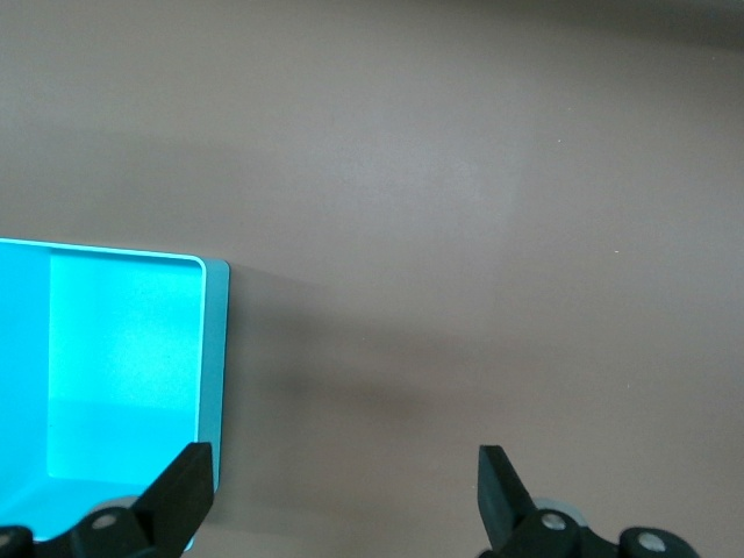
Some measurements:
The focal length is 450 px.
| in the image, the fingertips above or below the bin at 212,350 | below |
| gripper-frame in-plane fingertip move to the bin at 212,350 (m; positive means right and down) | [-0.174, 0.042] |
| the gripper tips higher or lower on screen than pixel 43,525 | higher |
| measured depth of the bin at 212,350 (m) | 0.506 |
